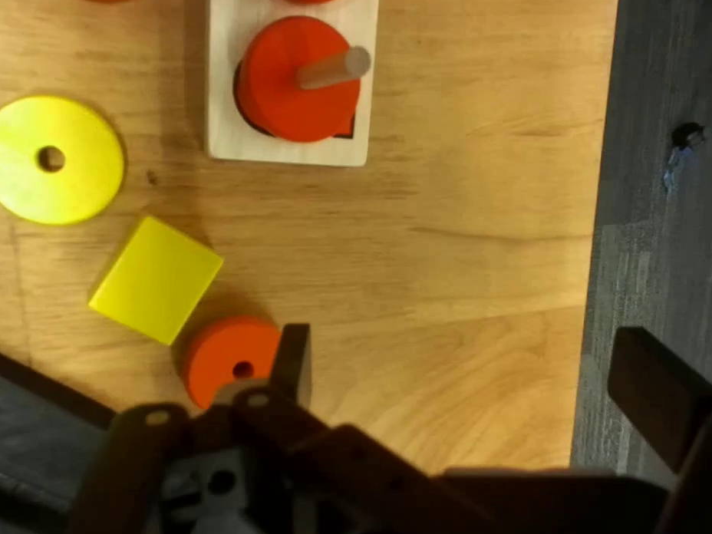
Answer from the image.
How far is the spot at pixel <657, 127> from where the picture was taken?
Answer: 143.4 centimetres.
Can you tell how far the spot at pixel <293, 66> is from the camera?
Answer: 16.7 centimetres.
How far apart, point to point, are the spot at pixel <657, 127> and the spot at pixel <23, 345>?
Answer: 157.7 centimetres.
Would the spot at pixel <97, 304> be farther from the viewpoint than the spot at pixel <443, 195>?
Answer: No.
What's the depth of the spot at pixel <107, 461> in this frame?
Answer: 9.5 centimetres.
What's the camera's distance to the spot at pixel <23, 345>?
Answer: 17.5 centimetres.
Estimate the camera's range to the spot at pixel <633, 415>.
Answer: 14.6 centimetres.
